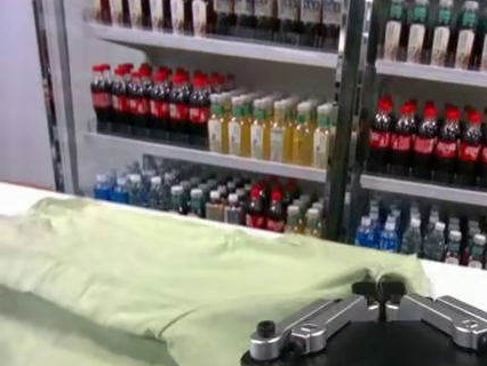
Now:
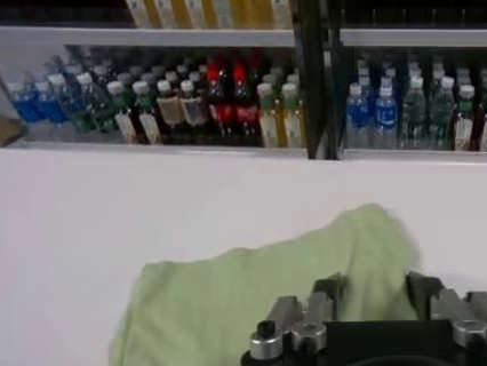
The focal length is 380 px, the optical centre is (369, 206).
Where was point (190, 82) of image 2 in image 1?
[236, 195]
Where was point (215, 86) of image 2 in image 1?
[255, 201]
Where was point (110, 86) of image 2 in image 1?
[173, 188]
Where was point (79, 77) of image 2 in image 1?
[152, 178]
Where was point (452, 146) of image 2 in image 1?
hidden
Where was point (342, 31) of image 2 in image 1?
[362, 176]
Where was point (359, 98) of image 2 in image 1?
[367, 228]
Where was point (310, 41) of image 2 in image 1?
[337, 181]
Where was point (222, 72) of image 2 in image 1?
[261, 192]
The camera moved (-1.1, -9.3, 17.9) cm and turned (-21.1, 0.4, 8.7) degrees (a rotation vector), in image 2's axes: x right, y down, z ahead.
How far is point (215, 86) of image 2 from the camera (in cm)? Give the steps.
In image 1: (255, 201)
Lens distortion: small
Without the rotation = (255, 201) rotated by (21.1, -0.4, -8.7) degrees = (234, 74)
Parallax in x = 234 − 215 = 19 px
Pixels from centre = 234 − 369 = -135 px
Depth = (focal length × move right − pixels from centre × move ahead) ÷ parallax = (380 × (-1.1) − (-135) × 17.9) ÷ 19 = (-418 − (-2416.5)) ÷ 19 = 1998.5 ÷ 19 = 105.2 cm
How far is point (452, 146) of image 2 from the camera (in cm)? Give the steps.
In image 1: hidden, so can't triangulate
Estimated depth ≈ 109.7 cm
